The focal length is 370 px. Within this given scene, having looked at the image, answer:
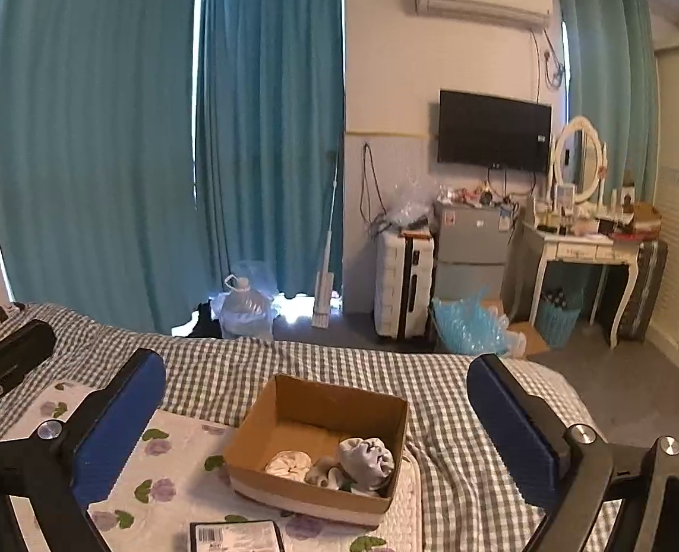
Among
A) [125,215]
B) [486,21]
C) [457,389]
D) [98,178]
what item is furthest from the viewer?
[486,21]

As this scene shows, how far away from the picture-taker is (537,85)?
1782 millimetres

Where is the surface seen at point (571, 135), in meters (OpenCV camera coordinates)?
(1.448, -0.822, 1.810)

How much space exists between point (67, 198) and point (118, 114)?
1.560ft

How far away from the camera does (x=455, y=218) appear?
177.1 cm

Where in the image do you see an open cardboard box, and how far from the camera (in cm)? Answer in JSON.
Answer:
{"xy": [318, 407], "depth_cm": 57.2}

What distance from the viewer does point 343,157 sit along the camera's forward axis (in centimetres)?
210.8

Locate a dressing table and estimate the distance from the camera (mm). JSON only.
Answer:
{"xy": [586, 253], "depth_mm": 1685}

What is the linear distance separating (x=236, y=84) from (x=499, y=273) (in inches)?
75.54

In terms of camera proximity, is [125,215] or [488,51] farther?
[488,51]

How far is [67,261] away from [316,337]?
1399mm

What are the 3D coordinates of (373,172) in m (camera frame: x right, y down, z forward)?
(0.204, -0.609, 2.098)

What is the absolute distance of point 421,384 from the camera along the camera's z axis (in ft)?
2.31

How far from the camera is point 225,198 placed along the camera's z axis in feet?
7.33

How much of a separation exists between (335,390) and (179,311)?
169.8 cm

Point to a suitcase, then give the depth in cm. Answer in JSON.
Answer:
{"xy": [404, 286], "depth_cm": 189.5}

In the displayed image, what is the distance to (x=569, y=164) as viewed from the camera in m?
1.88

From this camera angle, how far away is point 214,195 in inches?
86.91

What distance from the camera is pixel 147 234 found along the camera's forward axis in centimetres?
162.8

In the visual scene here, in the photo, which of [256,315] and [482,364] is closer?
[482,364]

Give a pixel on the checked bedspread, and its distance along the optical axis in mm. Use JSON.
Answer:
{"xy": [467, 443], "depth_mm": 542}
